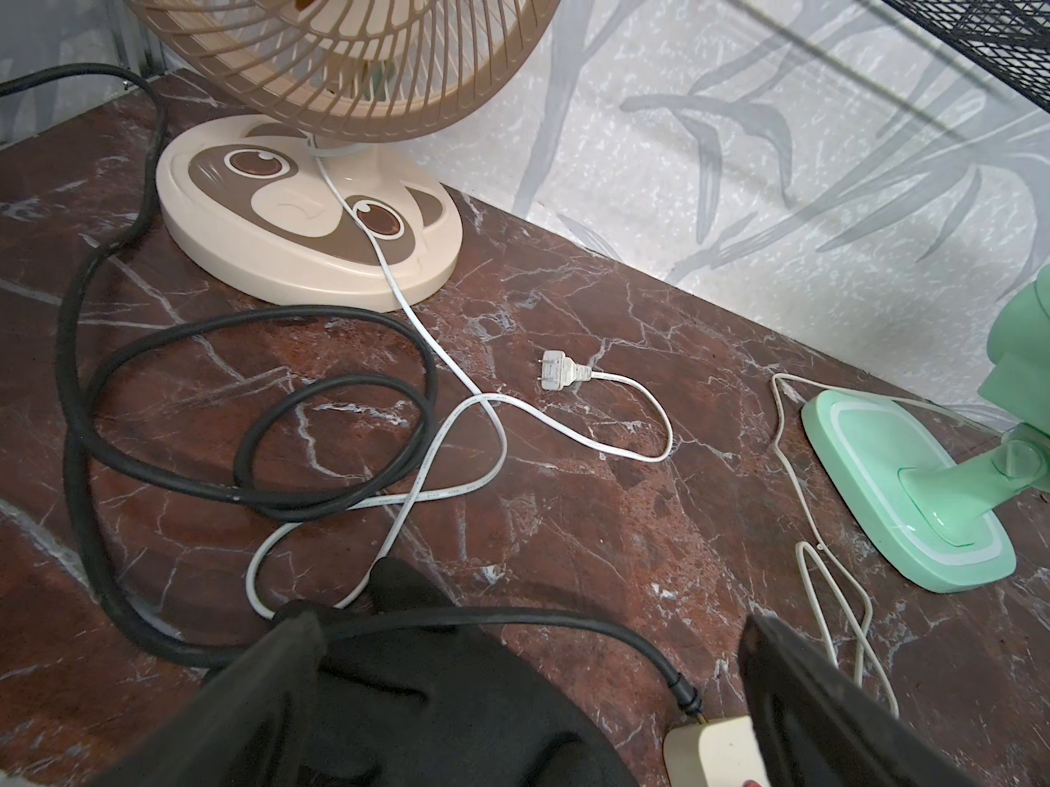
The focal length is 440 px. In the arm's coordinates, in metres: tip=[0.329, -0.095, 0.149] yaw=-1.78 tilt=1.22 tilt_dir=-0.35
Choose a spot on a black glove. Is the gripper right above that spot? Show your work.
Black glove: at (437, 709)
Where the gripper would land: (418, 723)
Error right in the picture ~ 0.008 m
Error up in the picture ~ 0.005 m
Picture right, in the arm's axes = (cos(yaw), sin(yaw)) = (cos(-1.78), sin(-1.78)) = (-0.208, -0.978)
Picture up, in the arm's axes = (-sin(yaw), cos(yaw)) = (0.978, -0.208)
Move = error right * picture right + error up * picture up = 0.008 * (-0.208, -0.978) + 0.005 * (0.978, -0.208) = (0.003, -0.009) m
Goal = tip + move = (0.329, -0.095) + (0.003, -0.009) = (0.332, -0.104) m
Length of the move = sqrt(0.003**2 + (-0.009)**2) = 0.009 m
Lined up (within 0.02 m)? 0.009 < 0.02, so yes
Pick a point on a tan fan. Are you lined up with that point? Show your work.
Tan fan: at (354, 72)
Where the gripper would land: (418, 723)
Error right in the picture ~ -0.098 m
Error up in the picture ~ 0.248 m
Picture right, in the arm's axes = (cos(yaw), sin(yaw)) = (cos(-1.78), sin(-1.78)) = (-0.208, -0.978)
Picture up, in the arm's axes = (-sin(yaw), cos(yaw)) = (0.978, -0.208)
Move = error right * picture right + error up * picture up = -0.098 * (-0.208, -0.978) + 0.248 * (0.978, -0.208) = (0.263, 0.044) m
Goal = tip + move = (0.329, -0.095) + (0.263, 0.044) = (0.592, -0.051) m
Length of the move = sqrt(0.263**2 + 0.044**2) = 0.267 m
Lined up (within 0.02 m)? 0.267 >= 0.02, so no
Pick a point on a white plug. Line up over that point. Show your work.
White plug: at (560, 370)
Where the gripper would land: (418, 723)
Error right in the picture ~ 0.072 m
Error up in the picture ~ 0.209 m
Picture right, in the arm's axes = (cos(yaw), sin(yaw)) = (cos(-1.78), sin(-1.78)) = (-0.208, -0.978)
Picture up, in the arm's axes = (-sin(yaw), cos(yaw)) = (0.978, -0.208)
Move = error right * picture right + error up * picture up = 0.072 * (-0.208, -0.978) + 0.209 * (0.978, -0.208) = (0.189, -0.114) m
Goal = tip + move = (0.329, -0.095) + (0.189, -0.114) = (0.518, -0.209) m
Length of the move = sqrt(0.189**2 + (-0.114)**2) = 0.221 m
Already lined up (within 0.02 m)? 0.221 >= 0.02, so no
